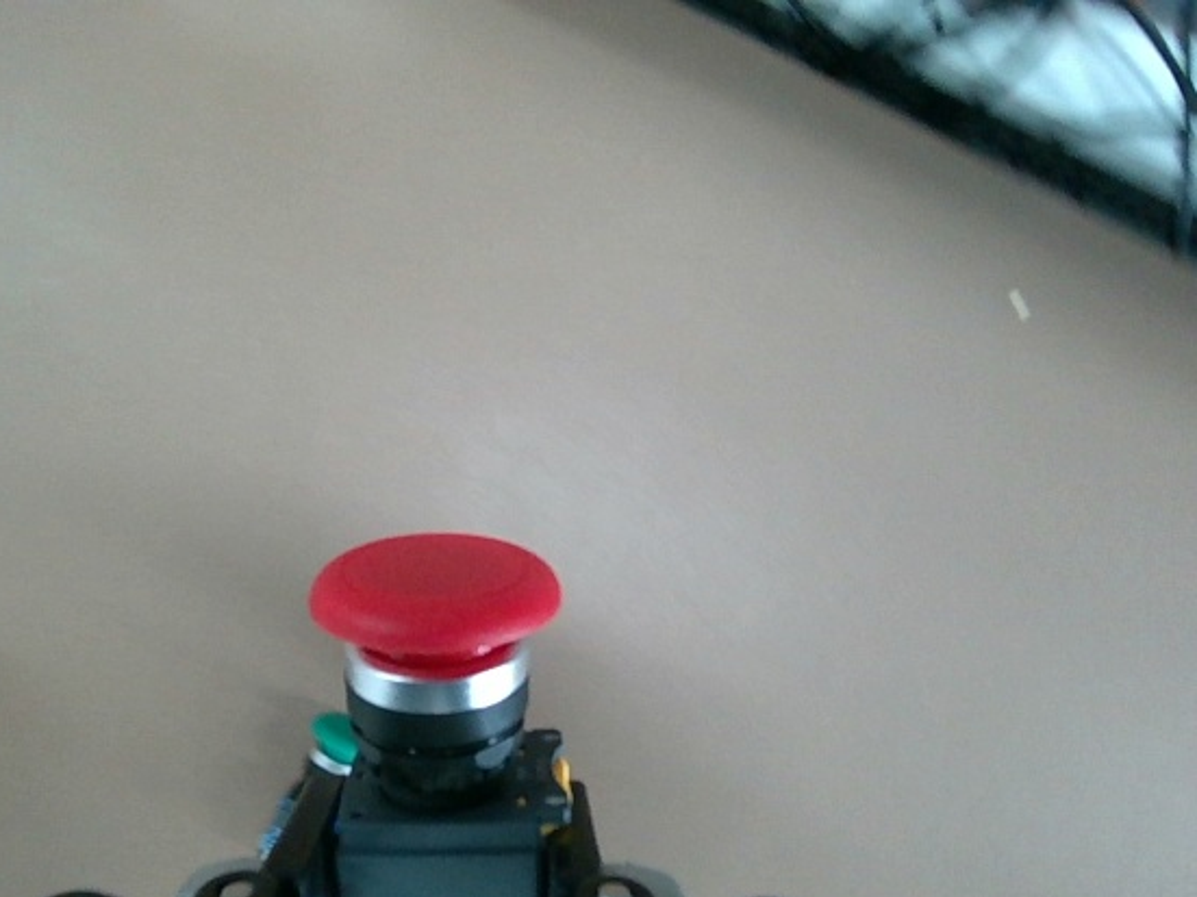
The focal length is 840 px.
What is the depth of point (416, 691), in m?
0.126
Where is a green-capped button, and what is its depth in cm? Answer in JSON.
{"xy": [324, 722], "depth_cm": 39.6}
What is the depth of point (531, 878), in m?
0.131
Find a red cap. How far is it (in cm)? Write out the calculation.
Pixel: (431, 602)
Opposite edges: (309, 604), (559, 604)
Apparent size = 559 - 309 = 250 px
Actual size ≈ 4.0 cm
Distance from the camera = focal length · actual size / apparent size = 840 · 4.0 / 250 = 13.4 cm
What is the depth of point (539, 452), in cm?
41.6
